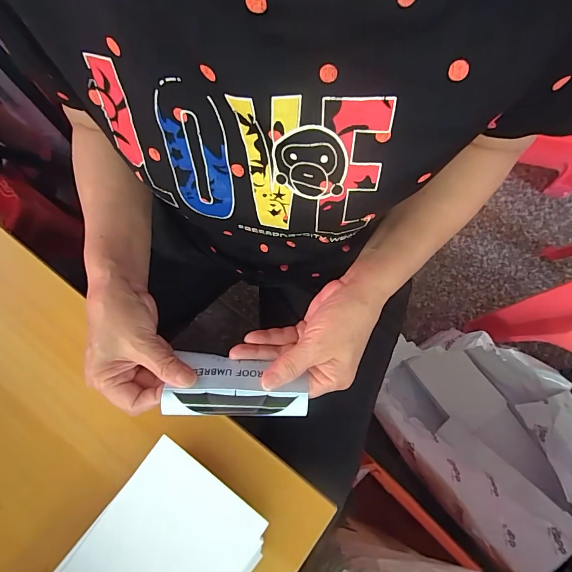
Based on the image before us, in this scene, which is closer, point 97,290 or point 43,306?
point 97,290

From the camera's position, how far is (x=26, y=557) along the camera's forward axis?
0.320 m

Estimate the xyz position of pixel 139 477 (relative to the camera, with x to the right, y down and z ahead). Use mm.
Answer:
(-130, 170, 321)

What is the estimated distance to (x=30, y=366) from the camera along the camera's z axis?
1.250 feet

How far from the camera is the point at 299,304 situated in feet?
1.512

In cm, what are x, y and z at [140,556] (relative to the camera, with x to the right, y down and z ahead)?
(-12.4, 23.2, 30.9)

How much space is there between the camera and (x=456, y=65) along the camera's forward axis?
0.177 m

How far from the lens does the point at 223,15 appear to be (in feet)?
0.538

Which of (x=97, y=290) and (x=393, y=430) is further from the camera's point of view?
(x=393, y=430)

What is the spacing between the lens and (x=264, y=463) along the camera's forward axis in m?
0.355

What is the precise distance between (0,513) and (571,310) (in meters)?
0.822

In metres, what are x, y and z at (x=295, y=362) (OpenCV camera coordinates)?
(0.008, 0.062, 0.293)

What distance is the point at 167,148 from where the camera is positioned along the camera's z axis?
254 millimetres

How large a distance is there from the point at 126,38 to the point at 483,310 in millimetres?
970

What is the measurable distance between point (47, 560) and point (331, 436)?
30.1 cm

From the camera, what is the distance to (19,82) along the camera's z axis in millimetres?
651

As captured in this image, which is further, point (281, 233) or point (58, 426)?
point (58, 426)

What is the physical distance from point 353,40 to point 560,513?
81.0cm

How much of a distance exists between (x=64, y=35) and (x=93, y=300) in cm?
18.7

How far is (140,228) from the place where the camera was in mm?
363

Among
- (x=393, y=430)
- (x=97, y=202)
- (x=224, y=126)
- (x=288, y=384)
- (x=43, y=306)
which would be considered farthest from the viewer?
(x=393, y=430)

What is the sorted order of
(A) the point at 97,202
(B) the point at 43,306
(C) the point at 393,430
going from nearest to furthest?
1. (A) the point at 97,202
2. (B) the point at 43,306
3. (C) the point at 393,430

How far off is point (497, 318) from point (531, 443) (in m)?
0.265
